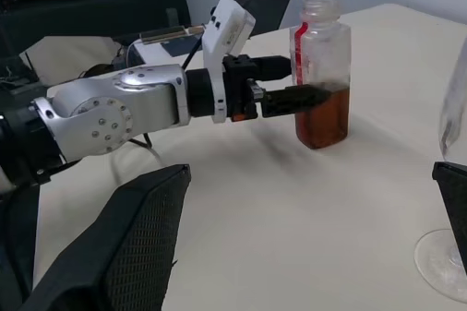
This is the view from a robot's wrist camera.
<question>What is the Euclidean distance between the drink at (x=322, y=126) and the bottle at (x=320, y=41)?</question>
<answer>0.091 m</answer>
<question>Could you tell me whether the drink at (x=322, y=126) would fit into a gap 0.1 m wide?</question>
<answer>Yes</answer>
